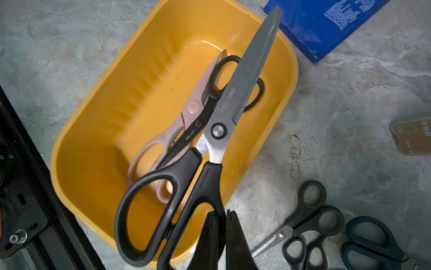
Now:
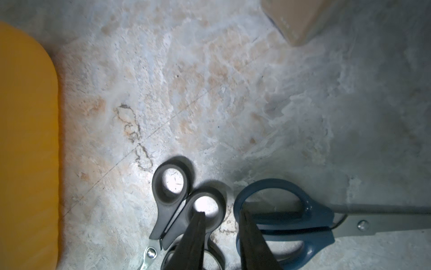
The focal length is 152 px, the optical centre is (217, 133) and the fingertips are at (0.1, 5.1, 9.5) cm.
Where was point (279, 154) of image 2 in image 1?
[378, 205]
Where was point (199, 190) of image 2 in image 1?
[329, 208]
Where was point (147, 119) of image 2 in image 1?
[307, 150]
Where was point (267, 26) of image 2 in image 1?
[389, 137]
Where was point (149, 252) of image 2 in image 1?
[280, 234]
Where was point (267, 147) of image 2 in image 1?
[372, 198]
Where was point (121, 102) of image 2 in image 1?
[294, 133]
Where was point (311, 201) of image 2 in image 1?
[393, 239]
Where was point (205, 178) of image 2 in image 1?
[330, 201]
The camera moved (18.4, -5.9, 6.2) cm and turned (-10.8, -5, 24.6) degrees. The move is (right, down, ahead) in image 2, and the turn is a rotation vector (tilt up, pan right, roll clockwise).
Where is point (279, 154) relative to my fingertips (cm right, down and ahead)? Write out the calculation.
In image 1: (378, 205)
Lens distortion: small
Without the rotation = (378, 205) rotated by (10.8, 5, -24.6) degrees = (415, 99)
Disparity in x = 415 - 279 = 136 px
Pixels from centre = 415 - 217 = 198 px
Depth = (focal length * move right - pixels from centre * move ahead) / disparity = (152 * 18.4 - 198 * 6.2) / 136 = (2796.8 - 1227.6) / 136 = 1569.2 / 136 = 11.5 cm
Right of the camera = (x - centre x) * depth / focal length = (279 - 217) * 11.5 / 152 = 4.7 cm
Down from the camera = (y - centre y) * depth / focal length = (154 - 133) * 11.5 / 152 = 1.6 cm
Offset = (right, down, depth) - fingertips = (4.7, 1.6, 11.5) - (0.1, 5.1, 9.5) = (4.6, -3.5, 2.0) cm
If I closed now, would that point be between the fingertips? no
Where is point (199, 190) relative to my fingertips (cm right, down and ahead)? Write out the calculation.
In image 1: (329, 208)
Lens distortion: small
Without the rotation = (329, 208) rotated by (10.8, 5, -24.6) degrees = (361, 124)
Disparity in x = 361 - 199 = 162 px
Pixels from centre = 361 - 217 = 144 px
Depth = (focal length * move right - pixels from centre * move ahead) / disparity = (152 * 18.4 - 144 * 6.2) / 162 = (2796.8 - 892.8) / 162 = 1904 / 162 = 11.8 cm
Right of the camera ≈ -1.4 cm
Down from the camera ≈ 4.1 cm
Offset = (right, down, depth) - fingertips = (-1.4, 4.1, 11.8) - (0.1, 5.1, 9.5) = (-1.5, -1.0, 2.3) cm
If I closed now, would that point be between the fingertips? no
